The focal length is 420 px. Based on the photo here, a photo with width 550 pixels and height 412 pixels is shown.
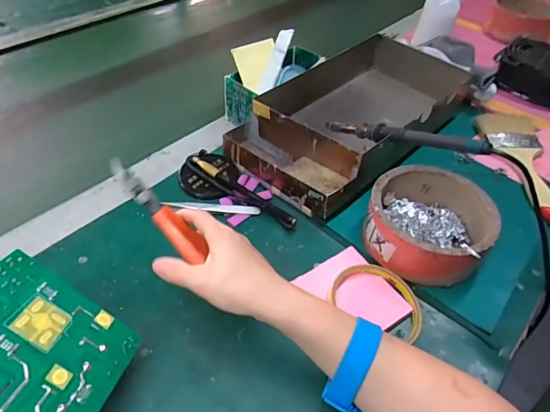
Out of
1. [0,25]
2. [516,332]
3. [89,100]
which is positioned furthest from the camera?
[0,25]

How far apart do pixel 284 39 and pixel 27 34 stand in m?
0.491

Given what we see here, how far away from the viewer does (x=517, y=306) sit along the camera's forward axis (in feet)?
1.304

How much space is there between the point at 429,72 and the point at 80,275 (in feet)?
1.808

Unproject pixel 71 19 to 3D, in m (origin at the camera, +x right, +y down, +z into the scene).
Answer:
(-0.381, -0.349, 0.781)

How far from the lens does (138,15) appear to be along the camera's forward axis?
2.640ft

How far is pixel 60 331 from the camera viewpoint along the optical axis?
284 millimetres

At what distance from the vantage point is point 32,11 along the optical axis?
809mm

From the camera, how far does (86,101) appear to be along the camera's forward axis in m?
0.627

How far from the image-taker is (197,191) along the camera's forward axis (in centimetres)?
47.9

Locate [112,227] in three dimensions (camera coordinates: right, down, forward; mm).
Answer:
(-173, 23, 441)

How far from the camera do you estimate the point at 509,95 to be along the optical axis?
2.067ft

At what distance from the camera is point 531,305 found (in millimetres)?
402

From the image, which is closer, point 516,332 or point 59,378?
point 59,378

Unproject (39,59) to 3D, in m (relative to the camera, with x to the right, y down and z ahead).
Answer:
(-0.393, -0.245, 0.695)

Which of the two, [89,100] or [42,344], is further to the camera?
[89,100]

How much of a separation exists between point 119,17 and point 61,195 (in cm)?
47.9

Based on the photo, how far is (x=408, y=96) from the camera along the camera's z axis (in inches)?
23.86

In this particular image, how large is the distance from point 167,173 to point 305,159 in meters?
0.165

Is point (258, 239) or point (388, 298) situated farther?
point (258, 239)

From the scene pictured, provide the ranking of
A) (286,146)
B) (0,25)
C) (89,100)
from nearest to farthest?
(286,146) → (89,100) → (0,25)

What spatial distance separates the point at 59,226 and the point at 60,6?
1.967ft

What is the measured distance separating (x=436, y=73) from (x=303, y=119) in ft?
0.726
